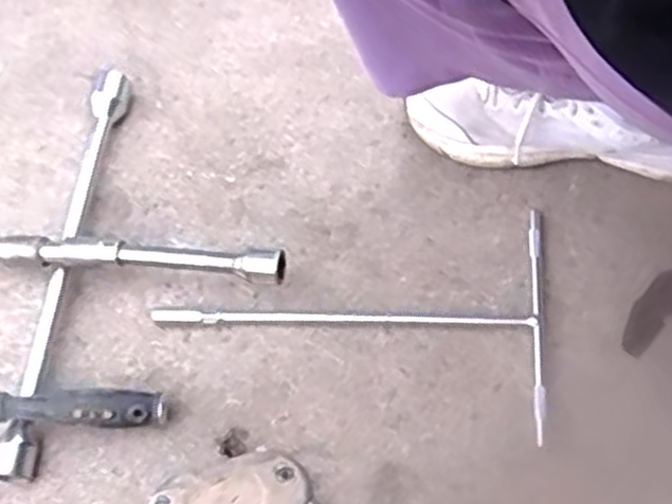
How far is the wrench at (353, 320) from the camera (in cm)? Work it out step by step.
Opposite edges: (149, 312), (545, 438)
Physical size parallel to the image plane ≈ 31.6 cm
Size in pixels = √((545 - 149)² + (438 - 312)²) = 416 px
Focal length ≈ 810 px
Distance from the camera = focal length · physical size / size in pixels = 810 · 31.6 / 416 = 61.5 cm
